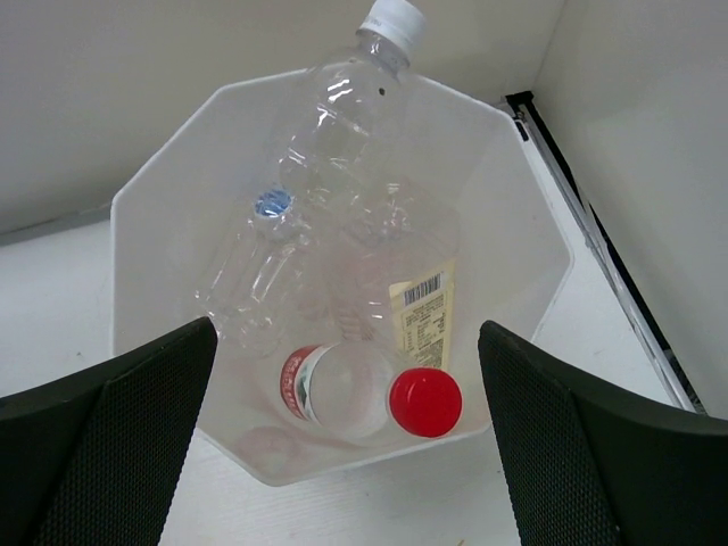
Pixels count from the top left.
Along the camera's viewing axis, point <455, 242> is 29.7 cm out.
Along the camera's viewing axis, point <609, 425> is 7.0 cm out.
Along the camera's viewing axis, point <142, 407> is 10.3 cm out.
